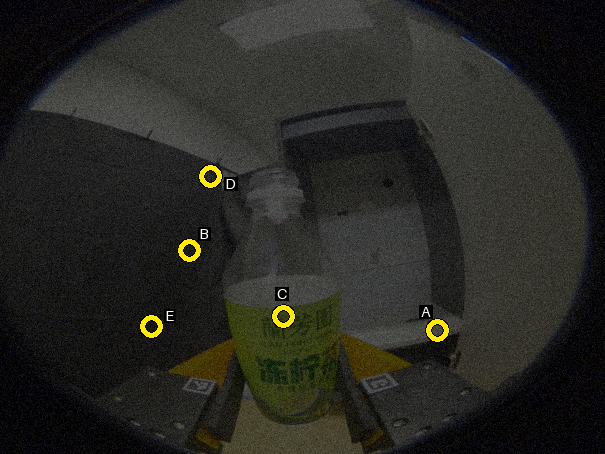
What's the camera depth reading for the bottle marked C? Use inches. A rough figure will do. 3
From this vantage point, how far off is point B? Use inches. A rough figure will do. 39
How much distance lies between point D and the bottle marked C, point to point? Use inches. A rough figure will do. 58
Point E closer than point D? Yes
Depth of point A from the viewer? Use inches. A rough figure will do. 13
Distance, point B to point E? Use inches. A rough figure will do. 21
